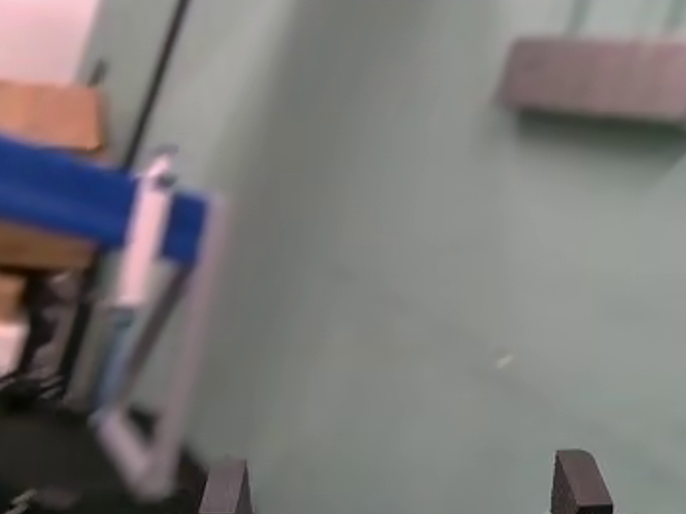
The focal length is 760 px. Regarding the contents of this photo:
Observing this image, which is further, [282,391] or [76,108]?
[76,108]

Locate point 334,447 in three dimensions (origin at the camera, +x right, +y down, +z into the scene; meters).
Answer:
(-0.012, 0.267, 1.080)

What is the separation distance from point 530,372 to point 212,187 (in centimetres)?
89.5

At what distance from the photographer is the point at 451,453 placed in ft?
2.986

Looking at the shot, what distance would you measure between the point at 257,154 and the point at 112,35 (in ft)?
3.912

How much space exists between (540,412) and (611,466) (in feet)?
0.326

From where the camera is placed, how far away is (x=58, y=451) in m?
0.720

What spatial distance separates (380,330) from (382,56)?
0.439 meters

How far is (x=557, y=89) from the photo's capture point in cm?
85.2

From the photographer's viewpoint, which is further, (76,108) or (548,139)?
(76,108)

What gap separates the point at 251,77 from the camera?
1524 millimetres

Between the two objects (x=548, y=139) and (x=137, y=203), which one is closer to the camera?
(x=137, y=203)

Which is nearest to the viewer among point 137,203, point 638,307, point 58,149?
point 137,203

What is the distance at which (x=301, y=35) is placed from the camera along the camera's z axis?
140.3 cm

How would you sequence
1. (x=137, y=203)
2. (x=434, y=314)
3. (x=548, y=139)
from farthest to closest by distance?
(x=434, y=314)
(x=548, y=139)
(x=137, y=203)

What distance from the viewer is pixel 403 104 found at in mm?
1122

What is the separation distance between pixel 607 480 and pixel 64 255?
1588 millimetres

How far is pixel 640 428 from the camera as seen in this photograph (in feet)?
2.392

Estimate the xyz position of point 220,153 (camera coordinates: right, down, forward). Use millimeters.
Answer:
(-252, -216, 1565)

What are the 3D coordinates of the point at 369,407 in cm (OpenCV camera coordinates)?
(3.6, 20.3, 104.3)

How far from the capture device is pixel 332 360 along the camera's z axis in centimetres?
112.6

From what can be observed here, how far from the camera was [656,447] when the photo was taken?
713mm

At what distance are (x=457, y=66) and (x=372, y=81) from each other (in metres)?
0.186
